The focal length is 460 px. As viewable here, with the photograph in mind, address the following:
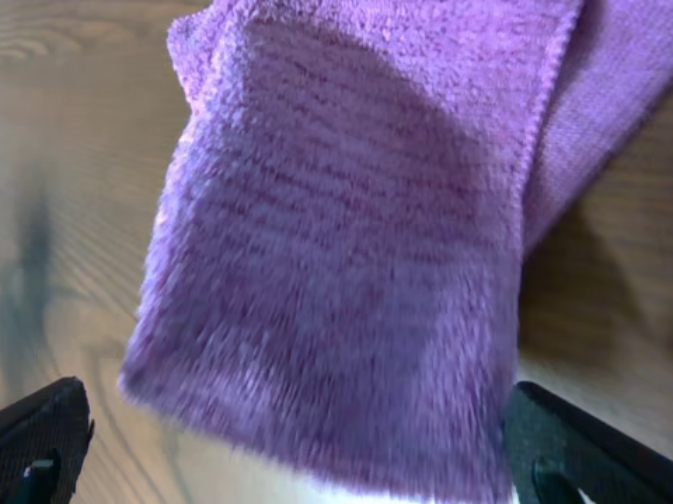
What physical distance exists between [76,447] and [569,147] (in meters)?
0.14

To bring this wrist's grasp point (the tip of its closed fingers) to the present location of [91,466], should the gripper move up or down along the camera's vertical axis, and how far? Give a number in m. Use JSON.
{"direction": "down", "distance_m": 0.106}

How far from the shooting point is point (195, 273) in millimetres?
99

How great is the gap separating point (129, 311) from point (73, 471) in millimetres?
195

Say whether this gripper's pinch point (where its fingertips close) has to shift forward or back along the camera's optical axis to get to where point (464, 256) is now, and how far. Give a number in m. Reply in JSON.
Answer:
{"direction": "forward", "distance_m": 0.027}

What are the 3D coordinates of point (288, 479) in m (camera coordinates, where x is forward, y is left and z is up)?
(0.183, 0.020, -0.092)

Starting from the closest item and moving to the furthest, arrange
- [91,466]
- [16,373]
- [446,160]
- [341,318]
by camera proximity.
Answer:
[341,318]
[446,160]
[91,466]
[16,373]

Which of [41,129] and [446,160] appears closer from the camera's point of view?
[446,160]

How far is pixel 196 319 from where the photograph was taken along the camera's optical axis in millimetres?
97

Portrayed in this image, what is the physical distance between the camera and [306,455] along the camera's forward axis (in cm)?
9.7

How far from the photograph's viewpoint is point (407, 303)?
0.380 feet

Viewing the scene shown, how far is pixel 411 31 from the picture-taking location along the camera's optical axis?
0.14 meters

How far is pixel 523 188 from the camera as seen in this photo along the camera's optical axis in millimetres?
128

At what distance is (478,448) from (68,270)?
323mm

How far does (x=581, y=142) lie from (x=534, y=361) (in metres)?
0.06

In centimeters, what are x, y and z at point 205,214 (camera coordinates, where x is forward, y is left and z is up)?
(10.3, 3.0, 0.9)

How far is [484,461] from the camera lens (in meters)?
0.10

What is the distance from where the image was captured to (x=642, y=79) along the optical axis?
0.394 ft

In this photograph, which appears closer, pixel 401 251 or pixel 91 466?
pixel 401 251

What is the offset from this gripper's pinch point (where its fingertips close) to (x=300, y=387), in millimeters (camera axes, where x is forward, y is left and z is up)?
(6, -2, 4)

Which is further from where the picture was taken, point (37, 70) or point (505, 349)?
point (37, 70)

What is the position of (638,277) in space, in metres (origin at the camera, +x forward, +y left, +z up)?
(0.121, -0.075, -0.006)

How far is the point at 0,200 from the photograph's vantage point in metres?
0.44

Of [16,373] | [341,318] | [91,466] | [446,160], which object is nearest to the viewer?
[341,318]

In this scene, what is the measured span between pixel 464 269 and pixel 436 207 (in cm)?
1.9

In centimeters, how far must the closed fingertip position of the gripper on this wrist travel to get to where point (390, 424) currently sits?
2.4

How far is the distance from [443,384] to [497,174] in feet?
0.20
